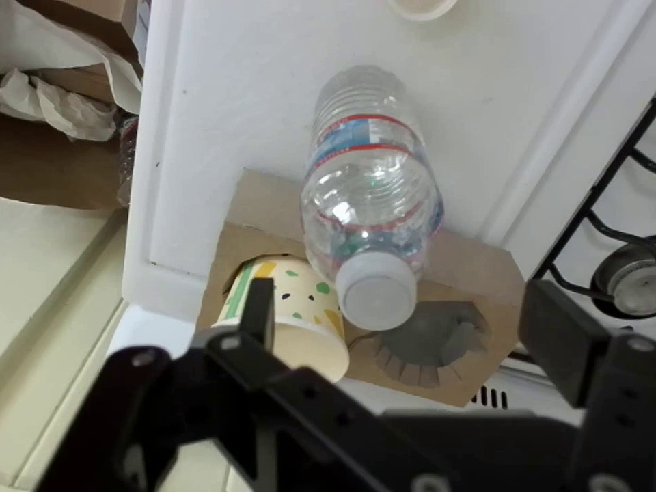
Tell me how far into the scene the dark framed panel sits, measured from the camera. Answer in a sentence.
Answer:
I don't see any dark framed panel in this image.
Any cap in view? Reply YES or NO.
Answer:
YES
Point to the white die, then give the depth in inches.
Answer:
I can't see the white die here.
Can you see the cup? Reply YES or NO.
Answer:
YES
